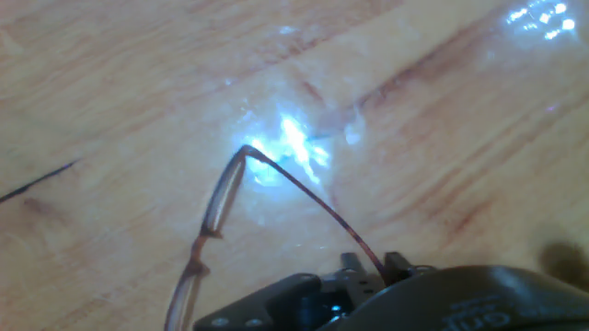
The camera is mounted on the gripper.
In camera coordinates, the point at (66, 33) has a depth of 26.6 centimeters.
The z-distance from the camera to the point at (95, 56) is 26.3 centimeters.
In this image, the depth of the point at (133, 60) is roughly 26.2 centimeters.
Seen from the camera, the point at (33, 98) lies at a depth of 26.3 centimeters.
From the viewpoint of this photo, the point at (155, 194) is 25.3 centimeters away.
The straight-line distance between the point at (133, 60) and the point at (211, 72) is 5.0 centimeters.
